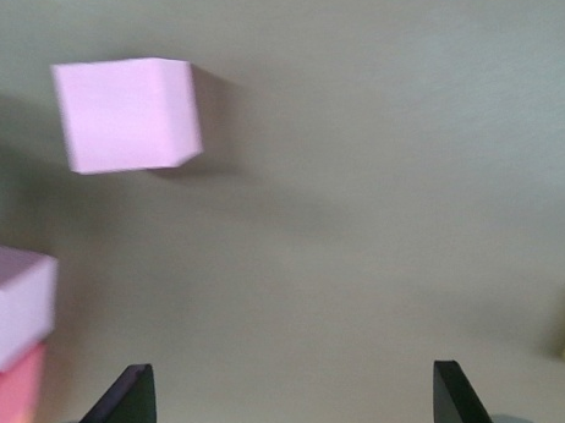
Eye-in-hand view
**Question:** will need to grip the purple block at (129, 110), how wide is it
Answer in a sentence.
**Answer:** Side to side, the width of the purple block at (129, 110) is about 8.2 centimeters.

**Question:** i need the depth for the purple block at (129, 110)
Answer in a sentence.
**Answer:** The estimated depth of the purple block at (129, 110) from the camera is 27.4 centimeters.

